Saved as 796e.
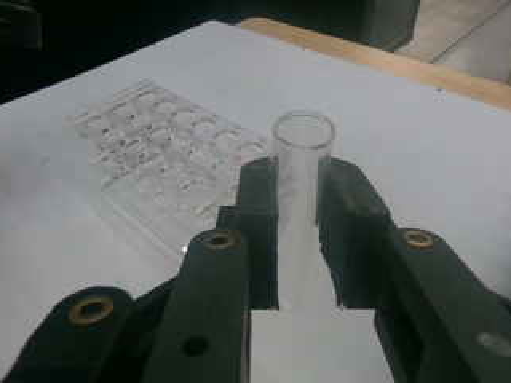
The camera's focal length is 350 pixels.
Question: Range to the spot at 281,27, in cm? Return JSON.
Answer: {"estimate_cm": 60.7}

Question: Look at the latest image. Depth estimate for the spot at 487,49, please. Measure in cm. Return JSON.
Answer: {"estimate_cm": 198.6}

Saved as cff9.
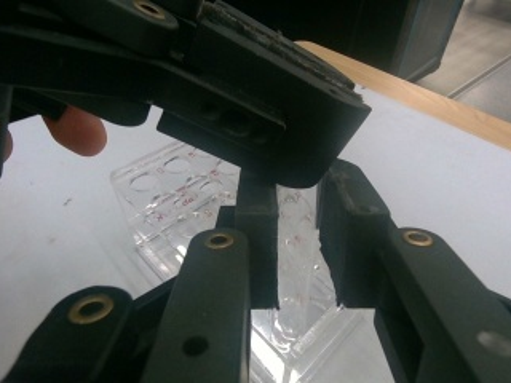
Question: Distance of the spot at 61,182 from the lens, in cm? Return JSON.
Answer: {"estimate_cm": 31.8}

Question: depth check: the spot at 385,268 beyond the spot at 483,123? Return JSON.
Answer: {"estimate": false}

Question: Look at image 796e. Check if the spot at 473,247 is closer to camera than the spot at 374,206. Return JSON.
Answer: {"estimate": false}

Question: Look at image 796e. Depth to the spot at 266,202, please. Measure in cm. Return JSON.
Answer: {"estimate_cm": 8.2}

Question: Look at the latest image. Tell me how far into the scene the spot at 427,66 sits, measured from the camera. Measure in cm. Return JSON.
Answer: {"estimate_cm": 177.1}

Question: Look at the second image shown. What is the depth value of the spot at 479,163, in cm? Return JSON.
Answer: {"estimate_cm": 33.9}

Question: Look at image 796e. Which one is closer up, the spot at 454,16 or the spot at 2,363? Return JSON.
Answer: {"estimate": "spot at 2,363"}

